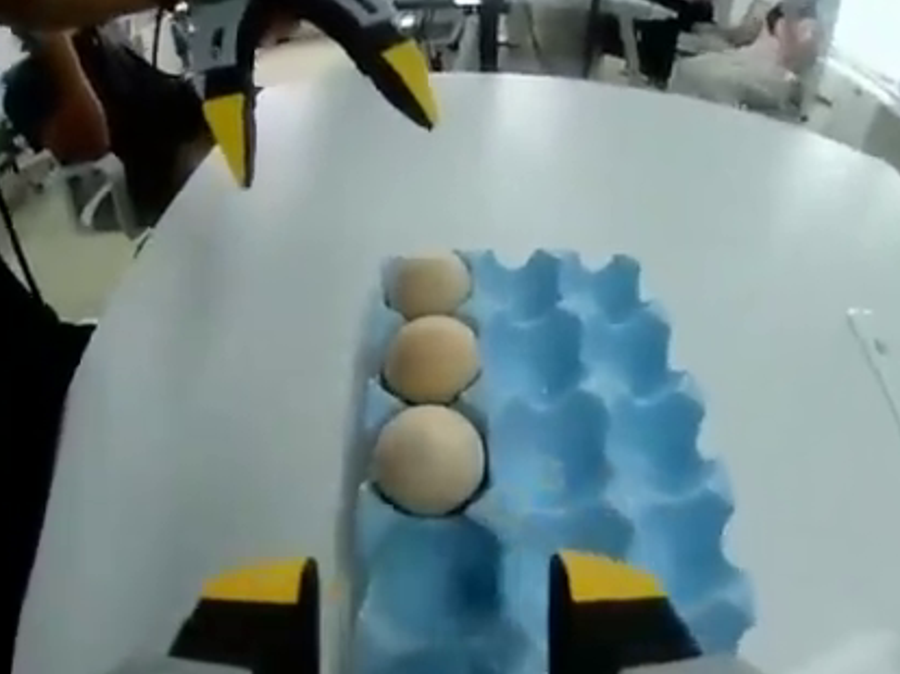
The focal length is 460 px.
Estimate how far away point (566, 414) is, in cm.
18.2
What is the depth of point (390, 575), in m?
0.14
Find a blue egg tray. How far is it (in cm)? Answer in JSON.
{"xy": [581, 405], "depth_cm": 17.9}
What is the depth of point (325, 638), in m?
0.15
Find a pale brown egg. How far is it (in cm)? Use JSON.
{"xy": [431, 357], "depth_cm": 17.9}
